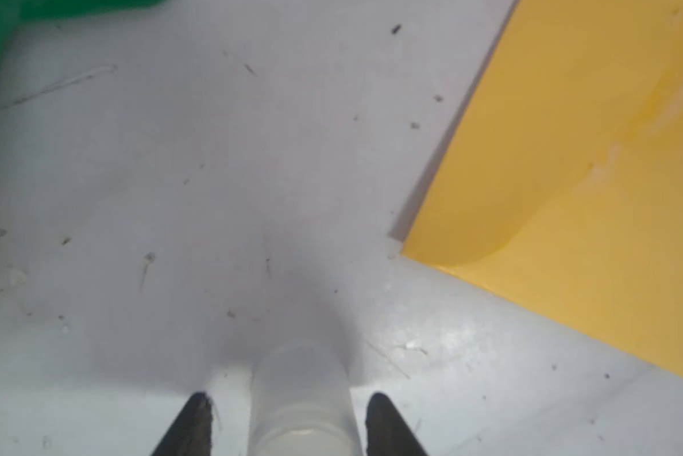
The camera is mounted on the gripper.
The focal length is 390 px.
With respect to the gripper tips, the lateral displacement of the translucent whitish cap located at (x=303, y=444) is 0.2cm to the right.
